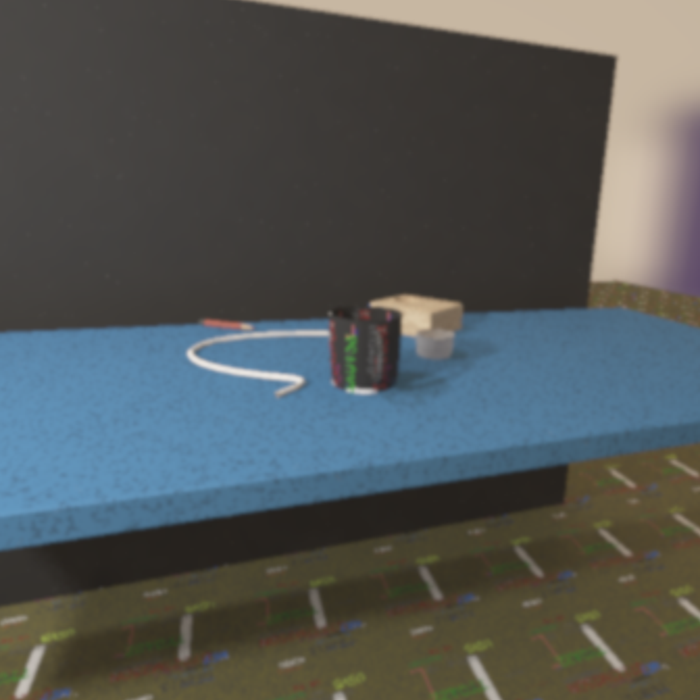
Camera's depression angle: 16 deg
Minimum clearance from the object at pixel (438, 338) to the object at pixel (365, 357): 9.4 cm
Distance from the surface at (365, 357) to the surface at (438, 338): 18.0 cm
